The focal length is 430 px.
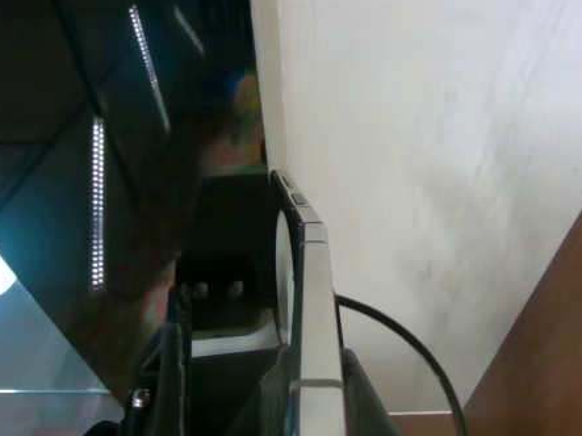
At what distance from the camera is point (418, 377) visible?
0.833 meters

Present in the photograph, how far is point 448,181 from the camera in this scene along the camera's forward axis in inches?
19.12

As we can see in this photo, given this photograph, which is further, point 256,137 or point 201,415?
point 256,137

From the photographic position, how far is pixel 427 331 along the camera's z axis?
71.1cm

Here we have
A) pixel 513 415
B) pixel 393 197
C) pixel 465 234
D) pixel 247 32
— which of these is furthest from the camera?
pixel 513 415

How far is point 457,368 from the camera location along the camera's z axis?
797 millimetres

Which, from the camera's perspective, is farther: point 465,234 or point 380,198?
point 465,234

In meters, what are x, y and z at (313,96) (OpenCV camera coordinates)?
(0.023, -0.122, 0.425)

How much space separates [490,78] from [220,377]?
36.6 cm

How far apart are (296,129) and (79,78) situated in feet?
0.745

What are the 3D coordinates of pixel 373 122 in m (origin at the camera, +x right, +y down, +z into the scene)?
(0.087, -0.100, 0.439)

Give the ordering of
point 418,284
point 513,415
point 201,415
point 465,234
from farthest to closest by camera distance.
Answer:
point 513,415
point 418,284
point 465,234
point 201,415

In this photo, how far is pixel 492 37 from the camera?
36.8cm

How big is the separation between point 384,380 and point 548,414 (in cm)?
32.7

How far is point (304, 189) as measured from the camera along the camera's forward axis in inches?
20.05

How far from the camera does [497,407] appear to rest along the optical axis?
756mm

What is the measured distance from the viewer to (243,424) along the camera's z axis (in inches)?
2.46

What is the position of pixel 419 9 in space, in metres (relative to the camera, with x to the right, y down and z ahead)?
(0.112, -0.181, 0.358)

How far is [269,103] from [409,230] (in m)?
0.246

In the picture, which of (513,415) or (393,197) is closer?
(393,197)

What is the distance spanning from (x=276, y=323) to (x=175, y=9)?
0.305 m

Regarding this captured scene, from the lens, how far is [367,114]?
43.4 cm
